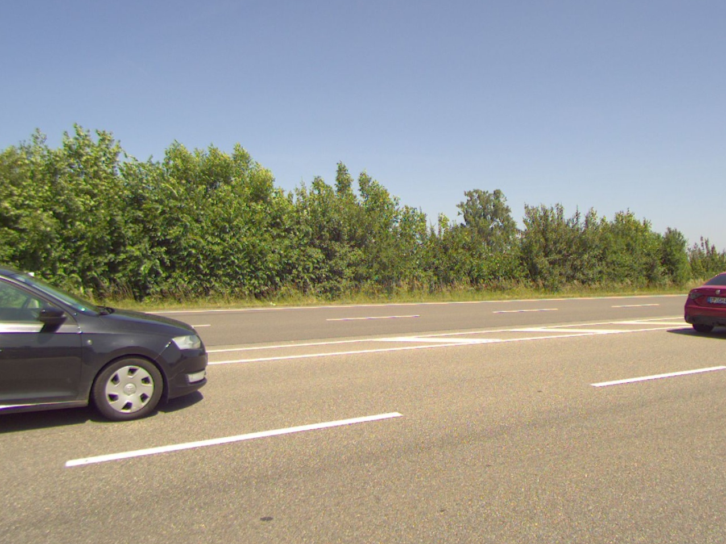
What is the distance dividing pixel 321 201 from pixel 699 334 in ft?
50.7

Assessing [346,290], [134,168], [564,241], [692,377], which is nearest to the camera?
[692,377]

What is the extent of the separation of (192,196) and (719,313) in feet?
56.0

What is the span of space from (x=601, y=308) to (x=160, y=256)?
1499cm

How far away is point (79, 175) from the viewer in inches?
745

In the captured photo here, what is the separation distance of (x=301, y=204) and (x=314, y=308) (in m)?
8.53

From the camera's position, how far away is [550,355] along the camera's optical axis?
8.89 meters

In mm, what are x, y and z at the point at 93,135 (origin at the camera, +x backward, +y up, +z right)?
(-20105, 4731, -9684)

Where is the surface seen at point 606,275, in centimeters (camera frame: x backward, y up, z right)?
(-3187, -18, 1392)

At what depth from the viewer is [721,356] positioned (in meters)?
8.97

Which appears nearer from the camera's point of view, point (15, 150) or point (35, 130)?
point (15, 150)

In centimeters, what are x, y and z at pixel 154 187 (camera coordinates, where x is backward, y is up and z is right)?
(-1975, 287, -735)

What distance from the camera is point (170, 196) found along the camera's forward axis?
19.7m

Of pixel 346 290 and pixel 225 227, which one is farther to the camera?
pixel 346 290

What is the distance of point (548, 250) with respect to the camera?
30.2 m

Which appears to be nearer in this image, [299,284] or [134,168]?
[134,168]

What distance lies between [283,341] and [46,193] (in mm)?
13533

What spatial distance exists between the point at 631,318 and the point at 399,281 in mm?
10885

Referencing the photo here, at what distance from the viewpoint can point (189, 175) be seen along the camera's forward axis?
2079cm

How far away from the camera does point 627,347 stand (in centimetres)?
979

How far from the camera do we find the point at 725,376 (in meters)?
7.51

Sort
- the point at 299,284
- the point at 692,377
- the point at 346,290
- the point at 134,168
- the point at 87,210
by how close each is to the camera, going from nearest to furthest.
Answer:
1. the point at 692,377
2. the point at 87,210
3. the point at 134,168
4. the point at 299,284
5. the point at 346,290

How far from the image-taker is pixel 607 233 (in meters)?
32.2
